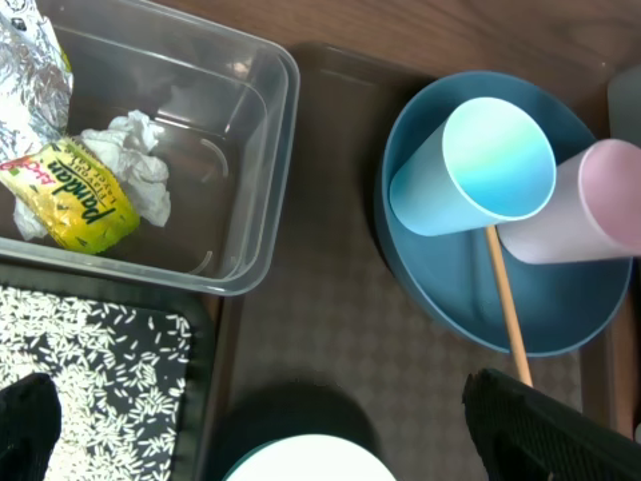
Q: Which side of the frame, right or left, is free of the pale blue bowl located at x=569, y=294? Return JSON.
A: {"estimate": "left"}
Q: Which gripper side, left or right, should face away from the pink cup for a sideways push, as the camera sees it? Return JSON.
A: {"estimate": "left"}
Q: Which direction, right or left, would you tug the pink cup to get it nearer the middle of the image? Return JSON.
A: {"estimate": "left"}
